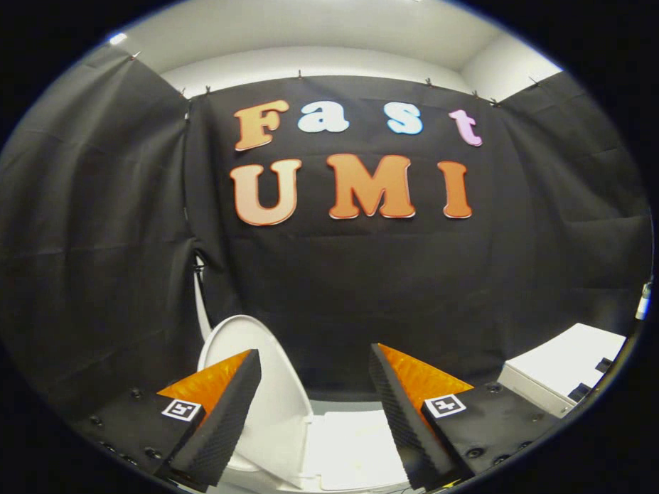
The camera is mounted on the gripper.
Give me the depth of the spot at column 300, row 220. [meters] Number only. 1.116
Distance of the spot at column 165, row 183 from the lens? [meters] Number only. 0.922
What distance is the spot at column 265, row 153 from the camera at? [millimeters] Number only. 1120
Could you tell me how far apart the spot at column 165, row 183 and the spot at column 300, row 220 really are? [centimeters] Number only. 74.0
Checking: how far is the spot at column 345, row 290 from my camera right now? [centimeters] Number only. 112.5
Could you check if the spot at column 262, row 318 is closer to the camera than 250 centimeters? Yep
